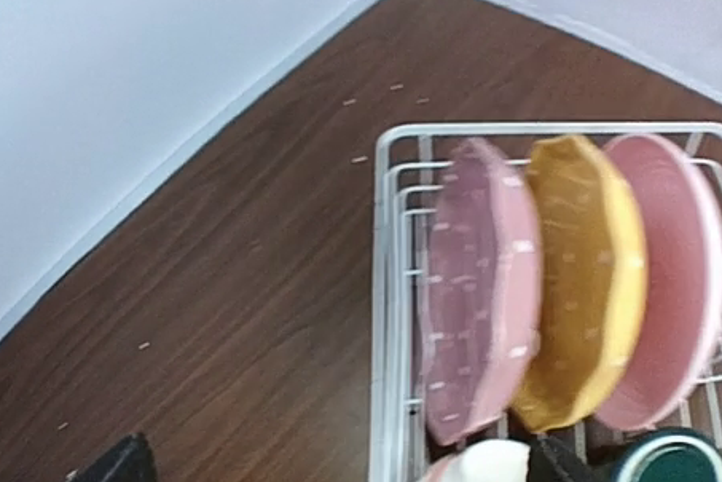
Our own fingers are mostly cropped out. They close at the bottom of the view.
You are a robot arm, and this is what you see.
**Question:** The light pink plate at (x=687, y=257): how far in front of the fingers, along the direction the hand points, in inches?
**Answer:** 6.1

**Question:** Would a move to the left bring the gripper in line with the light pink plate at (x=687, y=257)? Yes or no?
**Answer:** no

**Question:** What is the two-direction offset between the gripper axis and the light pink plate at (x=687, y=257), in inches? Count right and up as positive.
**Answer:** 7.6, -2.0

